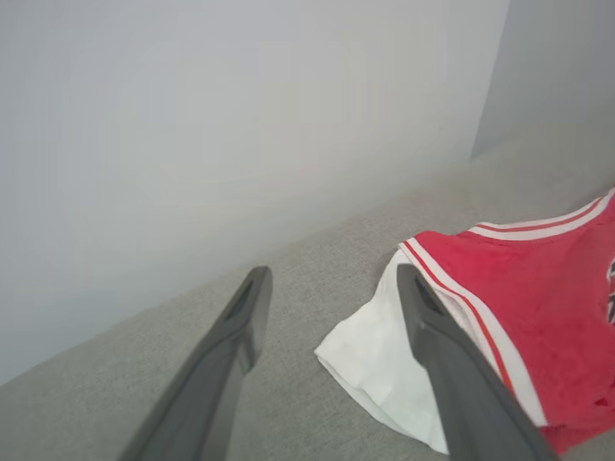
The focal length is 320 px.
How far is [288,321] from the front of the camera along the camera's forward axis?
28.4cm

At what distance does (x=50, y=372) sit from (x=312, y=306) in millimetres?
247

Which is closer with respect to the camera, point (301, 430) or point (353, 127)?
point (301, 430)

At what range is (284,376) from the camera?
0.824 ft

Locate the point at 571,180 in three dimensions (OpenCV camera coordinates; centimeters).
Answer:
(30.7, -5.8, 33.8)

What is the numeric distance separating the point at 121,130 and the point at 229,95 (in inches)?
4.51

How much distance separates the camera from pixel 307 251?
1.113 feet

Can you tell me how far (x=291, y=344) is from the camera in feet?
0.880

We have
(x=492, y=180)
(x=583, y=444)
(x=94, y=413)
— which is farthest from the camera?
(x=492, y=180)

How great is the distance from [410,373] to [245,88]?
0.323m

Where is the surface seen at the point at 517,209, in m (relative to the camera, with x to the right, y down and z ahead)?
(0.227, -0.022, 0.322)

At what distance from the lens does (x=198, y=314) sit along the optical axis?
0.312 meters

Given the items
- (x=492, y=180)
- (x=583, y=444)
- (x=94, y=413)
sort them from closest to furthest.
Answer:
(x=583, y=444) < (x=94, y=413) < (x=492, y=180)

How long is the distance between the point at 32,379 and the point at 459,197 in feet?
1.522

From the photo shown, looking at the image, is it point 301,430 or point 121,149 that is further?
point 121,149

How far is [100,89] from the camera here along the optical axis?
0.302 metres

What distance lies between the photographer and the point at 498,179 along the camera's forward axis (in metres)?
0.363

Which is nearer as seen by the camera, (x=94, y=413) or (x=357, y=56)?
(x=94, y=413)

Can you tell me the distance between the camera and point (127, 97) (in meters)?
0.316

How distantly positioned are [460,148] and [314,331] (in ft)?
1.477

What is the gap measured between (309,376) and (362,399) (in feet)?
0.142

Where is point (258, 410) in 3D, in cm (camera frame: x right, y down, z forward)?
(-3.6, 13.1, 23.8)

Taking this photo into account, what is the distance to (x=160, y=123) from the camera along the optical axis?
346mm
